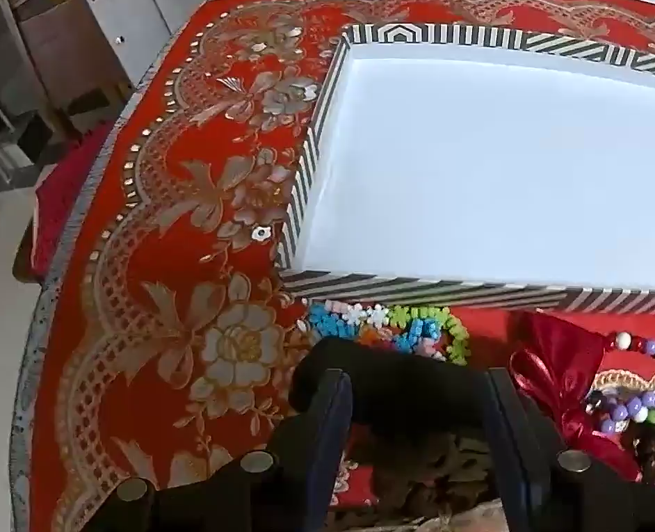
- camera to point (461, 443) distance pls
(Unit: inches)
- 6.8in from the camera.
- What distance is point (149, 460) from the camera at in inches?
- That's 8.6in.
- Of the two, point (246, 362) and point (449, 507), which one is farther back?
- Farther: point (246, 362)
- what is distance between point (496, 12) and point (85, 193)
(Unit: inches)
- I get 16.9in.
- Between point (447, 36) and point (496, 12), which is further from where the shot was taken?
- Point (496, 12) is farther.
